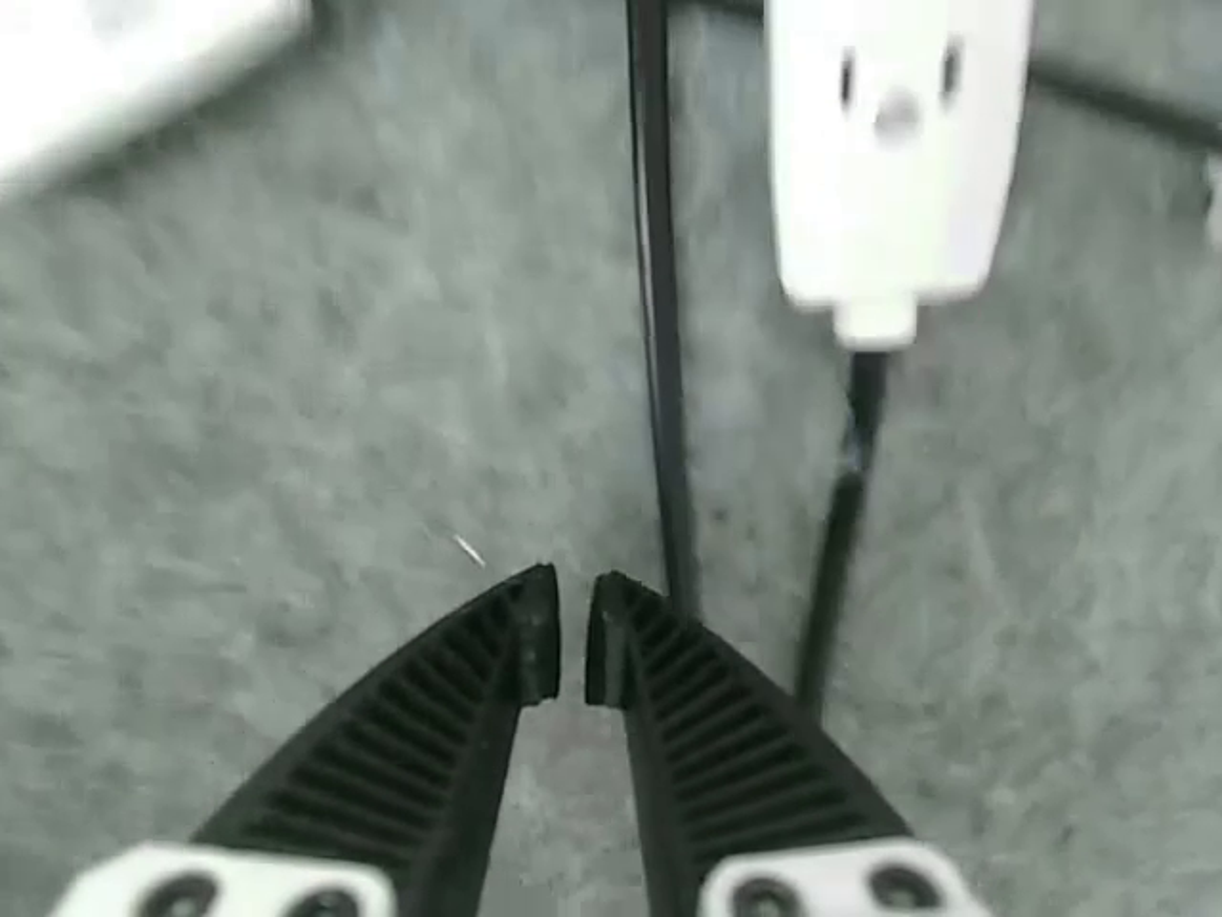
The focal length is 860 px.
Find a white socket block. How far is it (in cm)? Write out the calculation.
Location: (900, 153)
Opposite edges: (772, 175), (1011, 175)
Apparent size = 1011 − 772 = 239 px
Real size ≈ 3.2 cm
Distance = focal length × real size ÷ apparent size = 860 × 3.2 ÷ 239 = 11.5 cm
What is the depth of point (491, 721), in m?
0.101
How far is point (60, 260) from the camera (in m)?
0.119
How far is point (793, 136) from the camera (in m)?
0.108
